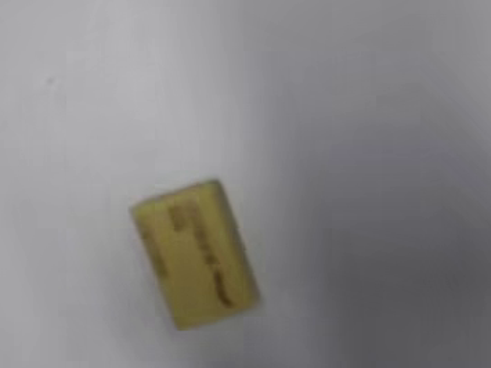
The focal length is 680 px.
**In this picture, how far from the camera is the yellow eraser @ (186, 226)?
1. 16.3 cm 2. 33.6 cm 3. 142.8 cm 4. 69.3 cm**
1

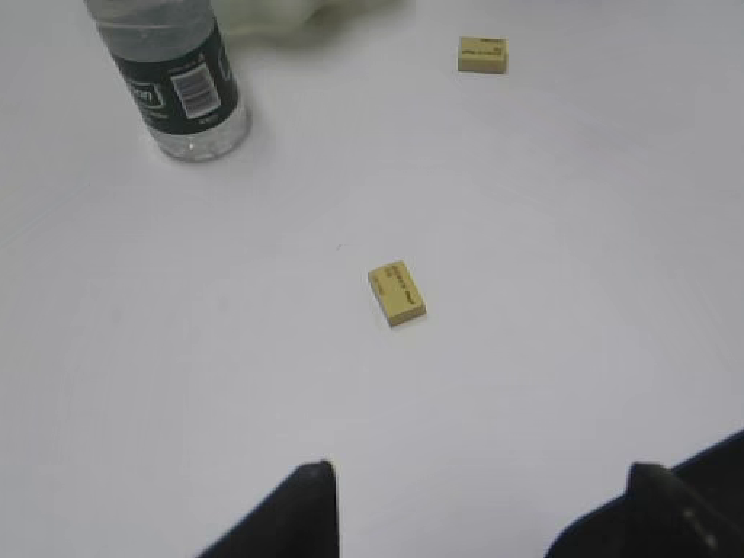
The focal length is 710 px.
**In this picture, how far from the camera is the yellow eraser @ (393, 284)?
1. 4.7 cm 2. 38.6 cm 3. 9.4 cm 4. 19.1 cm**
2

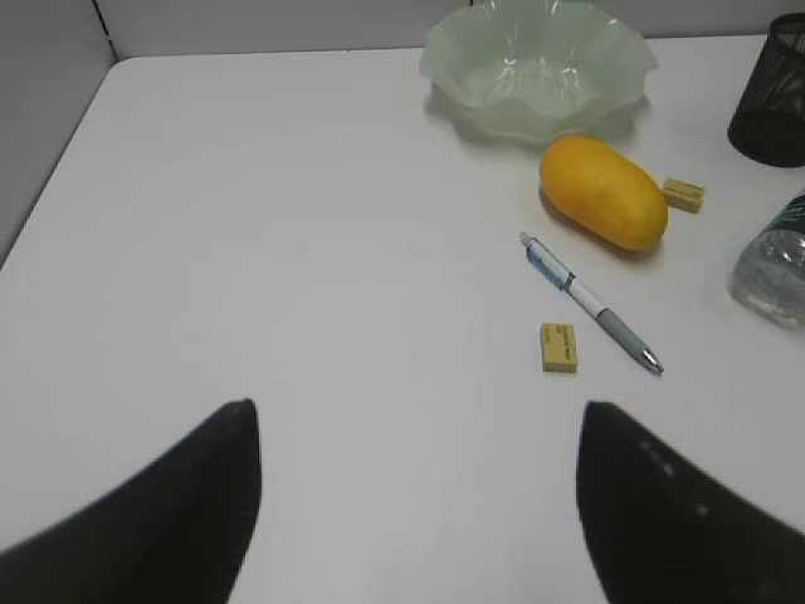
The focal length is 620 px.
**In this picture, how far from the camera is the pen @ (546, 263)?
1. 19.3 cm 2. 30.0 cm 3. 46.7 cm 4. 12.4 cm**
3

